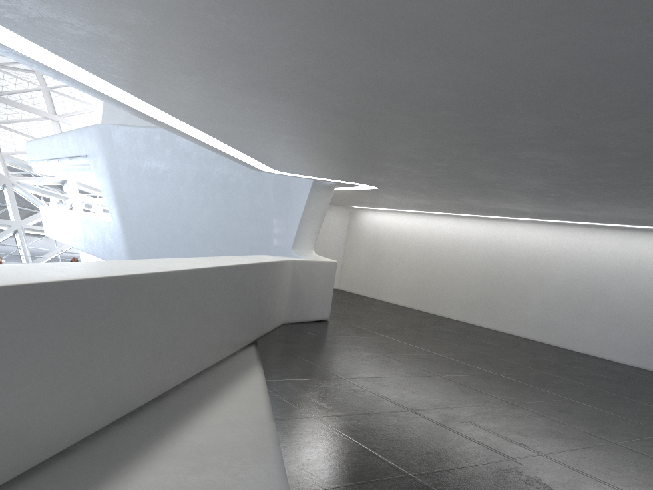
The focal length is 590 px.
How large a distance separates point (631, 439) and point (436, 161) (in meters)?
5.26

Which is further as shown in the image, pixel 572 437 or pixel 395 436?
pixel 572 437

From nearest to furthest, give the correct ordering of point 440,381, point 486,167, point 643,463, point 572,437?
1. point 643,463
2. point 572,437
3. point 486,167
4. point 440,381

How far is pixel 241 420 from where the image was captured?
7.58 metres

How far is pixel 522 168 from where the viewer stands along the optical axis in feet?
31.6

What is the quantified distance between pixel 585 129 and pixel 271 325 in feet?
29.7

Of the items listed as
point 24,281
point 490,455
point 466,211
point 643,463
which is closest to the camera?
point 24,281

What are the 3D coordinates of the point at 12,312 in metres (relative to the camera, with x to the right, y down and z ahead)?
(-2.49, 0.54, 4.72)

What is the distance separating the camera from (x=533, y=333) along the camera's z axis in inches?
754

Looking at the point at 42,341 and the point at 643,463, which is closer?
the point at 42,341

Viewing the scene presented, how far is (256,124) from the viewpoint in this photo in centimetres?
824

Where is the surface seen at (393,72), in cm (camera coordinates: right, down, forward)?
(58, -149, 509)

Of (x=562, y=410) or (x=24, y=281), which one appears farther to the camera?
(x=562, y=410)

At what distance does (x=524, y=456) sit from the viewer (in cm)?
743

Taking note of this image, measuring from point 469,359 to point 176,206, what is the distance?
44.8ft

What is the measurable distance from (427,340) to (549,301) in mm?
5358

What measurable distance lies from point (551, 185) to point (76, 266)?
8309mm

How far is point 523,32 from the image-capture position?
386 centimetres

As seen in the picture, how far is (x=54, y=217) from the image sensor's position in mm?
35411

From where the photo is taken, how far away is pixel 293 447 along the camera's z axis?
261 inches

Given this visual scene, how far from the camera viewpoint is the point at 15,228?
46.6m

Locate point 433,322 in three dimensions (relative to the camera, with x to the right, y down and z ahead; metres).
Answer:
(3.64, 2.63, 20.02)

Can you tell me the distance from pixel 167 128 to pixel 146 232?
1501 cm
